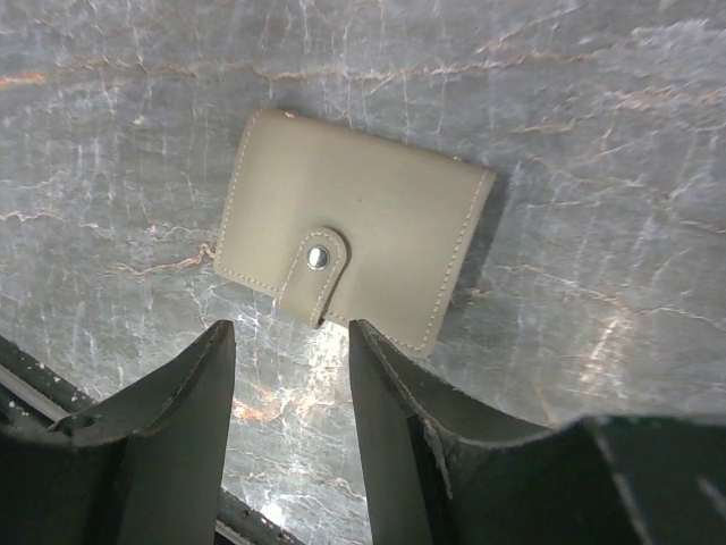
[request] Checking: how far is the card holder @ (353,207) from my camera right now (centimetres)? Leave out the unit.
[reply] 20
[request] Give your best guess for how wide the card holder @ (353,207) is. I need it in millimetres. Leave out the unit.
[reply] 102
